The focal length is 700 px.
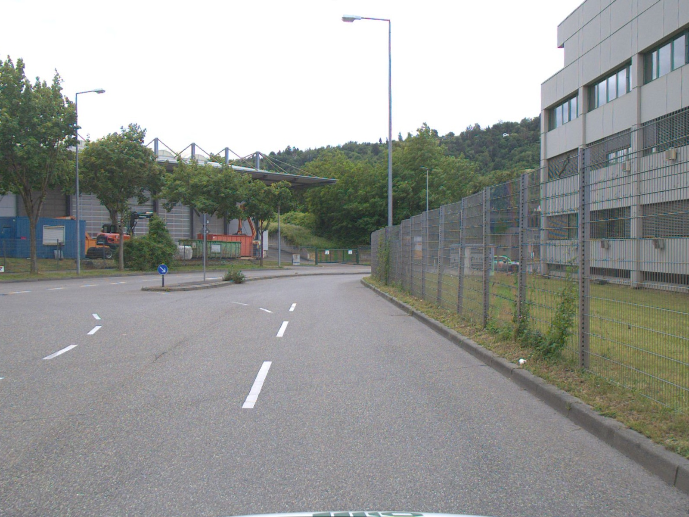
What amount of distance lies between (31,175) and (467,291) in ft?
110

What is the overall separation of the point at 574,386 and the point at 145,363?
18.5 feet

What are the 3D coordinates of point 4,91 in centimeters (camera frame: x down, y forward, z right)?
(-922, 3988, -1973)

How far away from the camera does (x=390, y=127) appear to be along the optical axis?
30409mm

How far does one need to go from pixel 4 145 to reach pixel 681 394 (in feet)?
127

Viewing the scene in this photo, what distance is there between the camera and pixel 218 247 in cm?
6929

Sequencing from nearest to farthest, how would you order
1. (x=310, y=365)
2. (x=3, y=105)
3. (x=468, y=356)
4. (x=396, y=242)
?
(x=310, y=365), (x=468, y=356), (x=396, y=242), (x=3, y=105)

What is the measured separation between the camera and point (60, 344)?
11.2 m

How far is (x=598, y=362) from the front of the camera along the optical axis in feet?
26.4

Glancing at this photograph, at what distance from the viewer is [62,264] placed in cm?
5159

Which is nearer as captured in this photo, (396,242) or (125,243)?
(396,242)

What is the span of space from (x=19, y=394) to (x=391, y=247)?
23.2 m

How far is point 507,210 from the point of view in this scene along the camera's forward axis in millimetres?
11550

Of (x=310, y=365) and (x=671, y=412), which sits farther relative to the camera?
(x=310, y=365)

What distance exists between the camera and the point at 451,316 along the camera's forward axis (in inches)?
588

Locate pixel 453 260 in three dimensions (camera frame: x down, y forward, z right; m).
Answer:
(0.04, 16.43, 2.56)

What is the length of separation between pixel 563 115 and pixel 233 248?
36.0 metres

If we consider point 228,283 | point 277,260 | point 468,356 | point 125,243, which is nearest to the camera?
point 468,356

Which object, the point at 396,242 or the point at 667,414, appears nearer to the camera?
the point at 667,414

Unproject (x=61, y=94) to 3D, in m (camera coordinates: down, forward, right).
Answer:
(-9.71, 42.79, -17.54)

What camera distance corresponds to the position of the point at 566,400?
7.00 metres

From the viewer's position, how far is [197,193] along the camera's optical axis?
57.9 m

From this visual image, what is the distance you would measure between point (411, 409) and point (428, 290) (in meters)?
12.9
